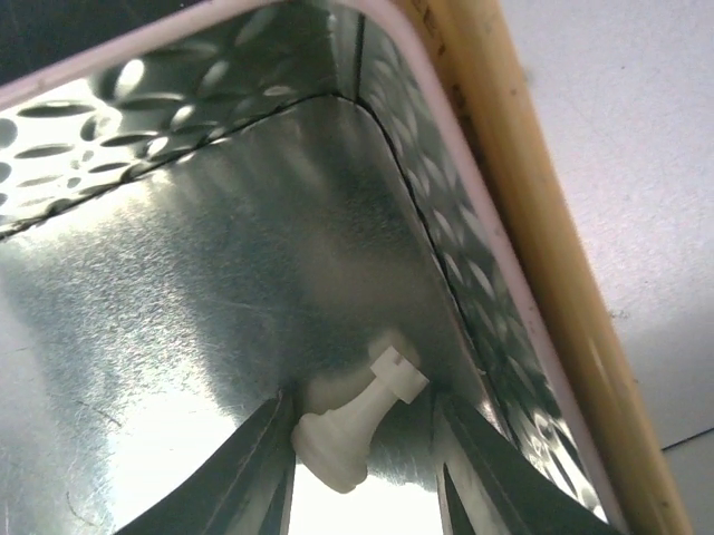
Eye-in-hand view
How far from the camera would you say the cream rook at (351, 429) is?
Answer: The cream rook at (351, 429) sits about 0.093 m away.
Between the spot at pixel (579, 171) and the spot at pixel (135, 109), which is further from where the shot was taken?
Answer: The farther one is the spot at pixel (579, 171).
So how far away from us is the spot at pixel (643, 512) in this picture?
Answer: About 0.048 m from the camera.
Estimate depth: the spot at pixel (106, 323).
Answer: The camera is 0.096 m from the spot at pixel (106, 323).
Can you tell how much farther the camera is from the spot at pixel (125, 210) than from the spot at pixel (461, 246)?
Answer: Just about 0.025 m.
distance camera the spot at pixel (635, 247)
Answer: That's 0.097 m.
In the actual world, the cream rook at (351, 429) is how far from the spot at pixel (135, 109)?
Answer: Estimated: 0.072 m.
